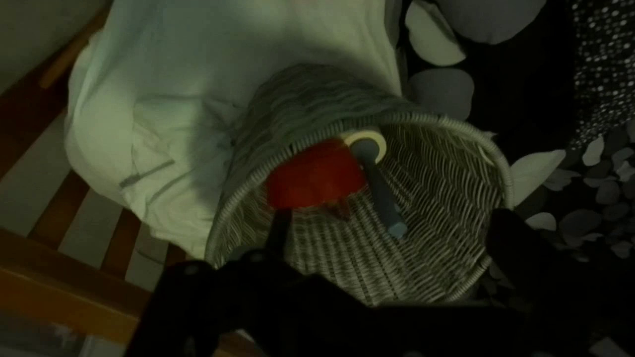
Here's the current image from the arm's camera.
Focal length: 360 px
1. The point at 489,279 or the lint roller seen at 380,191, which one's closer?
The lint roller seen at 380,191
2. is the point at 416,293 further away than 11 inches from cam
Yes
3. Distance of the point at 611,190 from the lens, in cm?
69.8 centimeters
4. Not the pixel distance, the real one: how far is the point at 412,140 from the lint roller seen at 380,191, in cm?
9.4 centimeters
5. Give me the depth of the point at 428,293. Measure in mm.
414 millimeters
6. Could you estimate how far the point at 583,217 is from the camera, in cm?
73.6 centimeters
